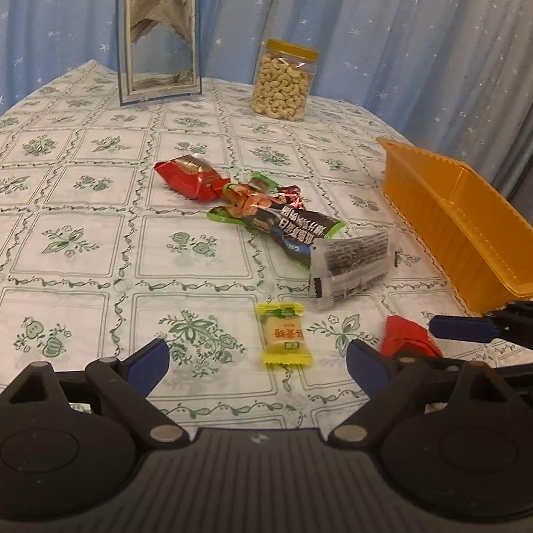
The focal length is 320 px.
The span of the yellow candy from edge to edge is 26 mm.
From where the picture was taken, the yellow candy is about 194 mm away.
